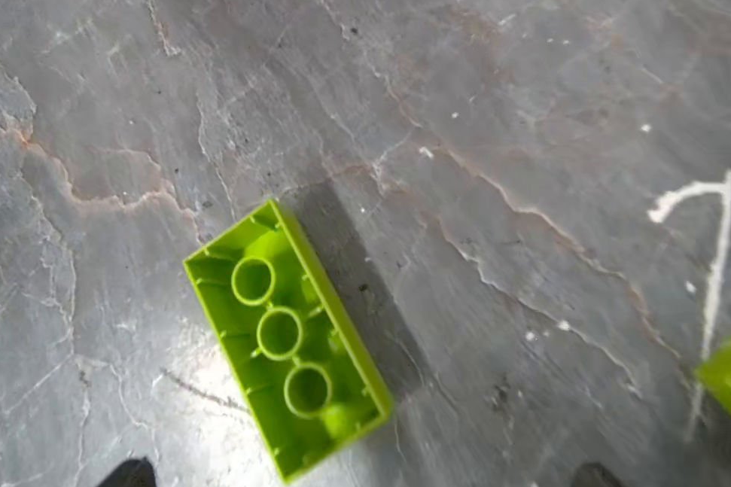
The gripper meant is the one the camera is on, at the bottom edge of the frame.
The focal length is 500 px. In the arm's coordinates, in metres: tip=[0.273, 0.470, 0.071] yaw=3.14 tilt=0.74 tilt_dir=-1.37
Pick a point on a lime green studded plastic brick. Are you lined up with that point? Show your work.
Lime green studded plastic brick: at (306, 373)
Where the gripper would land, going straight down: (396, 431)
Gap right in the image ≈ -0.022 m
Gap up in the image ≈ 0.016 m
Image right, in the arm's axes = (cos(yaw), sin(yaw)) = (cos(3.14), sin(3.14)) = (-1.000, 0.002)
Image up, in the arm's axes = (-sin(yaw), cos(yaw)) = (-0.002, -1.000)
Move = gap right * image right + gap up * image up = -0.022 * (-1.000, 0.002) + 0.016 * (-0.002, -1.000) = (0.022, -0.016) m
New position = tip + move = (0.273, 0.470) + (0.022, -0.016) = (0.295, 0.454) m
Distance to move = sqrt(0.022^2 + (-0.016)^2) = 0.027 m
Lined up (within 0.02 m)? 0.027 >= 0.02, so no
